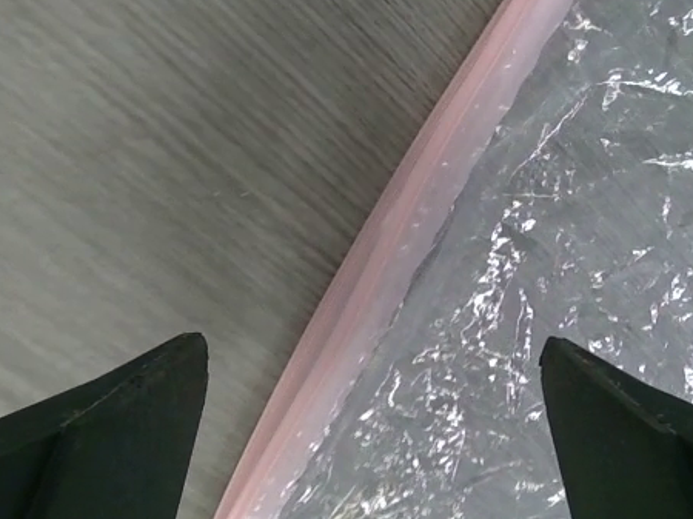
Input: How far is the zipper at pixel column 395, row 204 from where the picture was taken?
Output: around 18.5 cm
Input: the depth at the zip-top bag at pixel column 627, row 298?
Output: around 20.4 cm
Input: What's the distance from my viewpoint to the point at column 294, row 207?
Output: around 18.4 cm
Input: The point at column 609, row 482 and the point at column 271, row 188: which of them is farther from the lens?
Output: the point at column 271, row 188
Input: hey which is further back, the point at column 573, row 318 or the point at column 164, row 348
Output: the point at column 573, row 318
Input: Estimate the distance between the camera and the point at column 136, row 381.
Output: around 11.1 cm
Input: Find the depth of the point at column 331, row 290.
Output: around 19.3 cm
